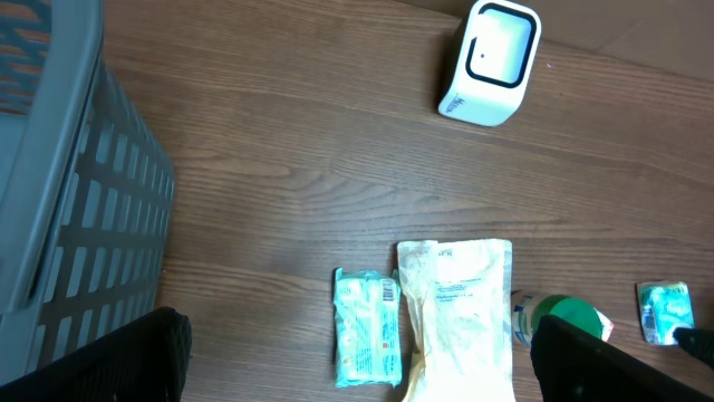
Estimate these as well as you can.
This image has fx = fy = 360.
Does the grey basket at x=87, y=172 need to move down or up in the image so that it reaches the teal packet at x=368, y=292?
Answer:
down
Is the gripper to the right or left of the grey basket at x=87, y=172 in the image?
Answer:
right
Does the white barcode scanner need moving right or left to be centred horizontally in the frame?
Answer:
left
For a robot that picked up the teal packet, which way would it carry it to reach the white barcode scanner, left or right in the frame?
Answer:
right
